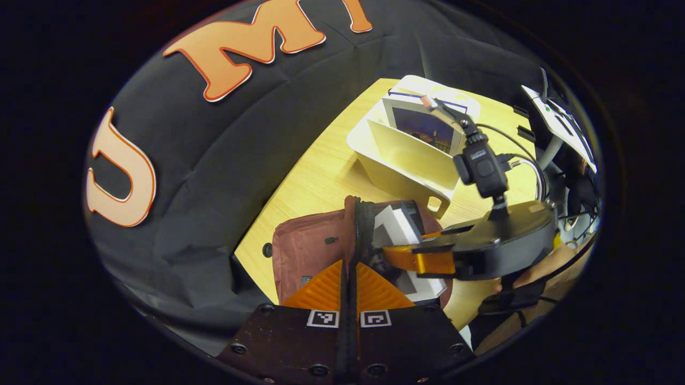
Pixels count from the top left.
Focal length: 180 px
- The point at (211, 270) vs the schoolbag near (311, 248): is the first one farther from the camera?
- yes
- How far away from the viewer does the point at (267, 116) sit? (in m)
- It's about 0.383 meters away.
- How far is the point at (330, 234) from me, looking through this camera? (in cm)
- Estimated at 37.1 centimeters.
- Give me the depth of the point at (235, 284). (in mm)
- 436 millimeters from the camera.
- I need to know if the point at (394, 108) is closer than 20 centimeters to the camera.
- no
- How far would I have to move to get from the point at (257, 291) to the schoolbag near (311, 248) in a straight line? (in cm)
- 34.8 centimeters
